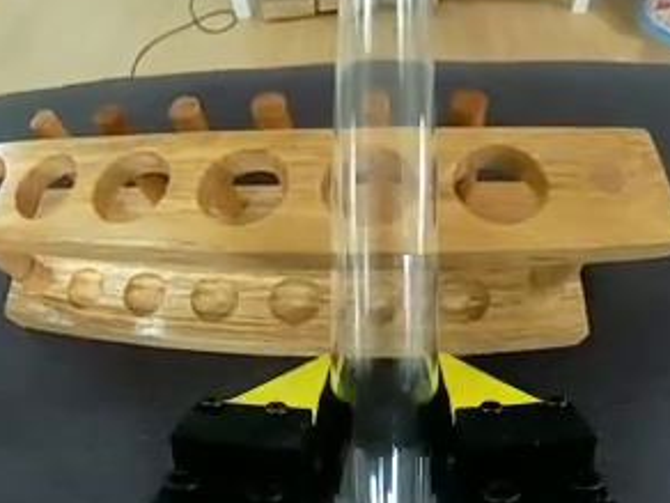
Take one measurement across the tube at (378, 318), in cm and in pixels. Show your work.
Actual size: about 2.0 cm
Edges: (333, 319), (436, 318)
Apparent size = sqrt((436 - 333)^2 + (319 - 318)^2) = 103 px
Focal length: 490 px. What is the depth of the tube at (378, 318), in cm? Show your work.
Depth = focal length * actual size / apparent size = 490 * 2.0 / 103 = 9.5 cm
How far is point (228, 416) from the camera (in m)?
0.073
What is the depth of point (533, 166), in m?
0.112
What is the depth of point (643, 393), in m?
0.157
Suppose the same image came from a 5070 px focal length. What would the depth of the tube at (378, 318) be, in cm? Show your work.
Depth = focal length * actual size / apparent size = 5070 * 2.0 / 103 = 98.4 cm
